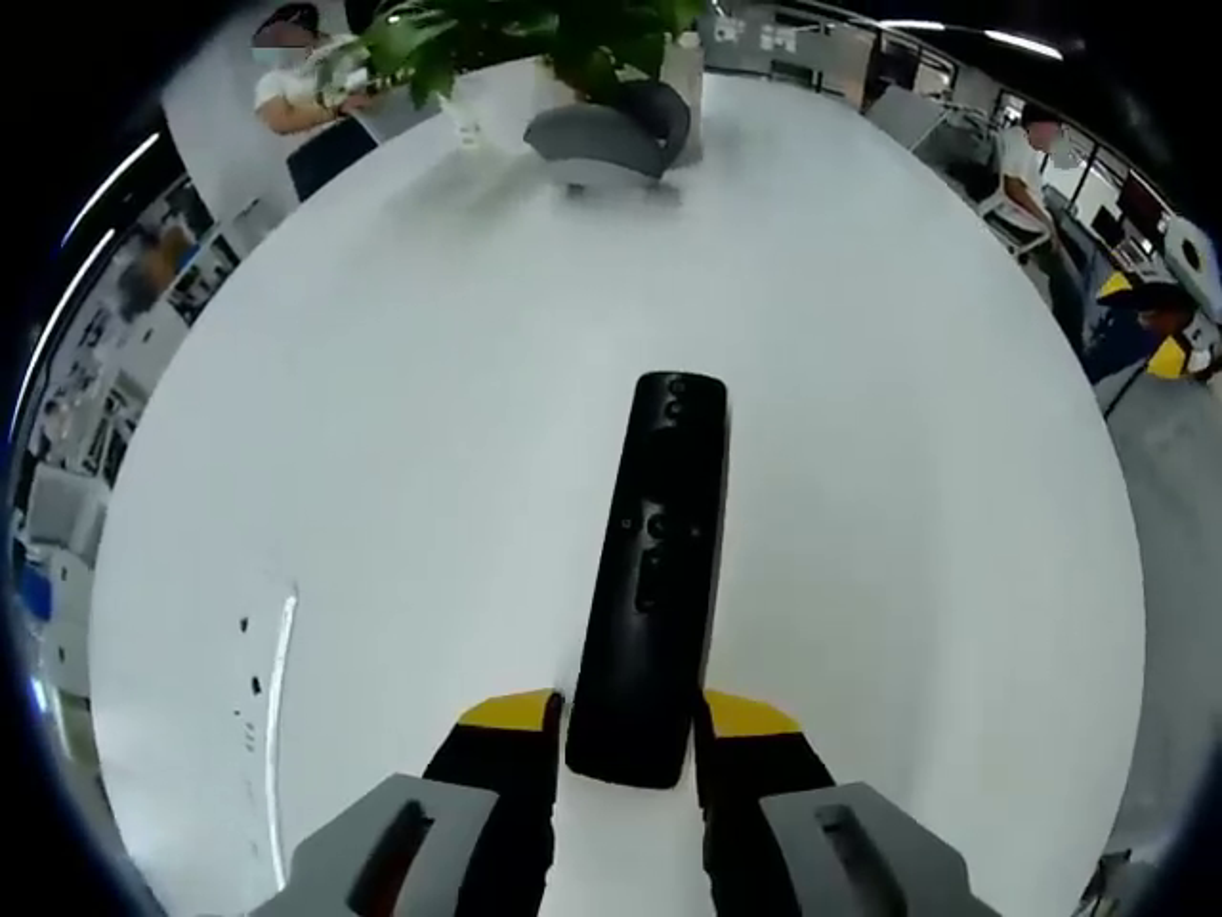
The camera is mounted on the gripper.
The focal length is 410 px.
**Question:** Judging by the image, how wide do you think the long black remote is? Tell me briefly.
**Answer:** Measured across, the long black remote comes to 4 cm.

